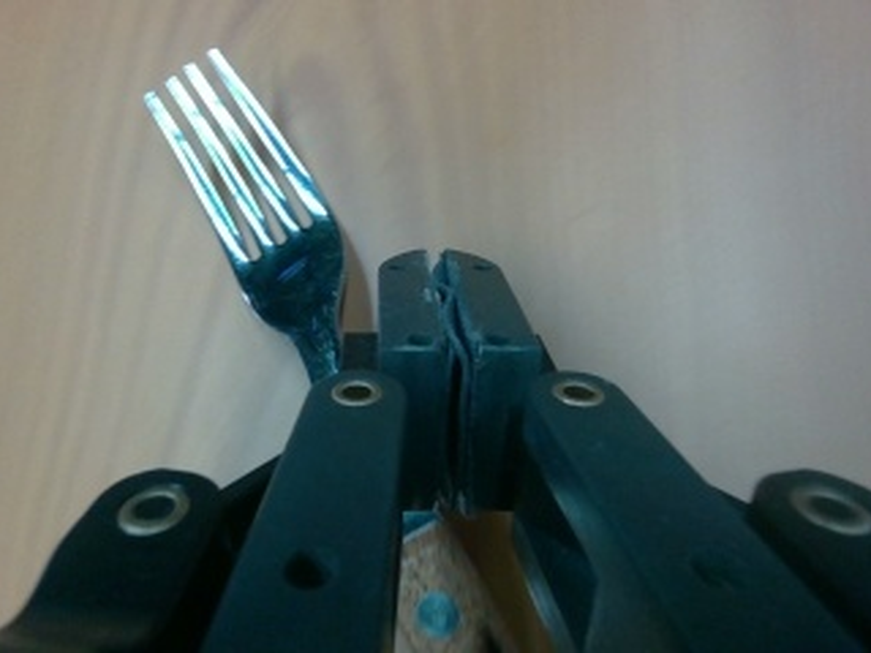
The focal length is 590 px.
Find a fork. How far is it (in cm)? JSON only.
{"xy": [287, 268], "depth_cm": 10.7}
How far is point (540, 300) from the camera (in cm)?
10.9
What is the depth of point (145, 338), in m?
0.13
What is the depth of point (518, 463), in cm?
8.1
